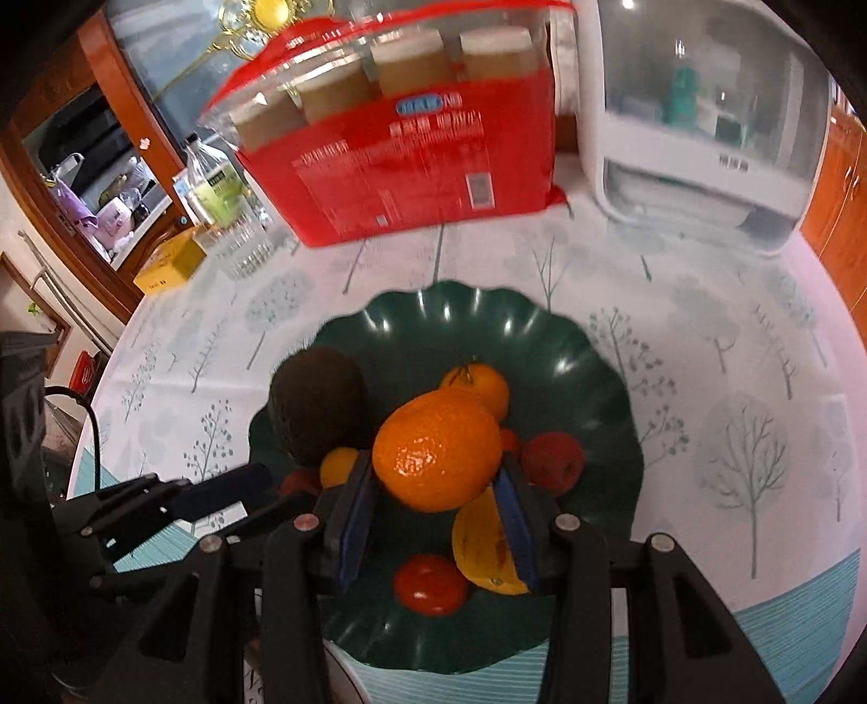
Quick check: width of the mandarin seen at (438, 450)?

About 4.1 cm.

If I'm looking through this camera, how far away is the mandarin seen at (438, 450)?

About 9.8 cm.

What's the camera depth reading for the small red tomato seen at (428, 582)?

About 13.4 cm.

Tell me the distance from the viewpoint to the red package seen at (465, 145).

About 22.1 cm.

